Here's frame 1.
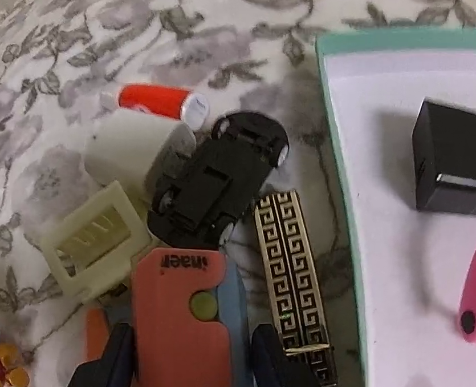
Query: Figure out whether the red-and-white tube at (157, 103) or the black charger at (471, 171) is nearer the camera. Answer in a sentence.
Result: Pretty sure it's the black charger.
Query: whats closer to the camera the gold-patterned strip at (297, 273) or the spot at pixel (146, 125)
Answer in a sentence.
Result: The gold-patterned strip at (297, 273) is in front.
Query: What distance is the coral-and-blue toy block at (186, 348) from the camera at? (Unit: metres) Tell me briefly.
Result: 0.100 metres or so.
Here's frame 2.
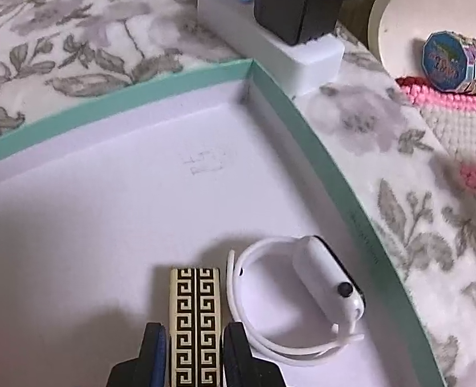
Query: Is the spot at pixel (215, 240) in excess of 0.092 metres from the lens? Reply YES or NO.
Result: YES.
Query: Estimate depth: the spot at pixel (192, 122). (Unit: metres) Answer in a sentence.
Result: The spot at pixel (192, 122) sits about 0.199 metres away.
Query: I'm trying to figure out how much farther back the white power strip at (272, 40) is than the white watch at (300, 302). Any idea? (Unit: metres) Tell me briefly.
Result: Just about 0.059 metres.
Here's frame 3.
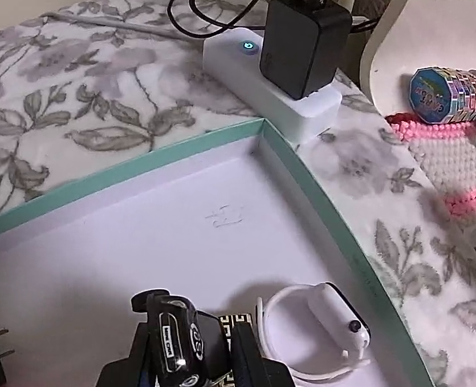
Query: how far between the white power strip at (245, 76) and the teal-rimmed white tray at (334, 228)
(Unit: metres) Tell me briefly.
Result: Approximately 0.132 metres.
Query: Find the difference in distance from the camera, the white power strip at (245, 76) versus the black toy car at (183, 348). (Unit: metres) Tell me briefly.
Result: 0.164 metres farther.
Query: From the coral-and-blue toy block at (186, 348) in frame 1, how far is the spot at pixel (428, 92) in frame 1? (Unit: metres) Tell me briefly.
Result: Roughly 0.171 metres in a straight line.
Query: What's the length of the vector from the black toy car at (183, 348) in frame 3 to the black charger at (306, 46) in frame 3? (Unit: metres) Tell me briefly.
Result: Roughly 0.182 metres in a straight line.
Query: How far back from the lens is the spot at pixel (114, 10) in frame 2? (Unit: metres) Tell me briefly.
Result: 0.267 metres or so.
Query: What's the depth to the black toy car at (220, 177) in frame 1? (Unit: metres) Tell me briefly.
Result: 0.144 metres.
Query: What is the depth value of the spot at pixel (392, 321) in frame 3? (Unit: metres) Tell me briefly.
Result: 0.162 metres, roughly.
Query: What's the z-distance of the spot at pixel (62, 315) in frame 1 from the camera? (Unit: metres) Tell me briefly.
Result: About 0.160 metres from the camera.
